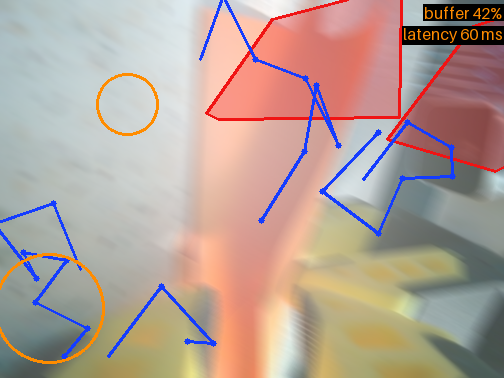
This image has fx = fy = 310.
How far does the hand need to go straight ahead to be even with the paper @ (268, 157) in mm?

31

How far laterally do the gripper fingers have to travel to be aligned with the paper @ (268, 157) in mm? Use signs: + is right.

4

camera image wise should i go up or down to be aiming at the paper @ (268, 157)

up

